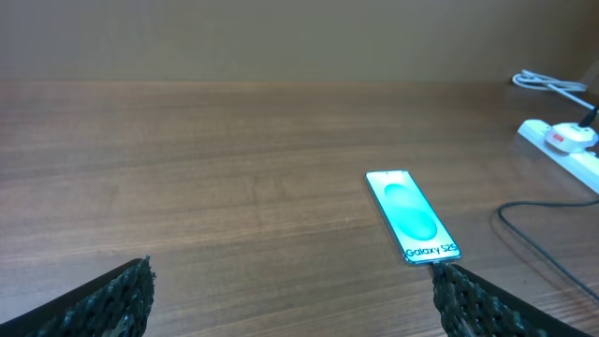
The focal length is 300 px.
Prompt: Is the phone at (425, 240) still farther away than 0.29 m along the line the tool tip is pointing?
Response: no

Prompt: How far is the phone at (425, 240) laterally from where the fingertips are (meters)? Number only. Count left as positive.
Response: -0.148

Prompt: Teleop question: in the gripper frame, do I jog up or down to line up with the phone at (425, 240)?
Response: down

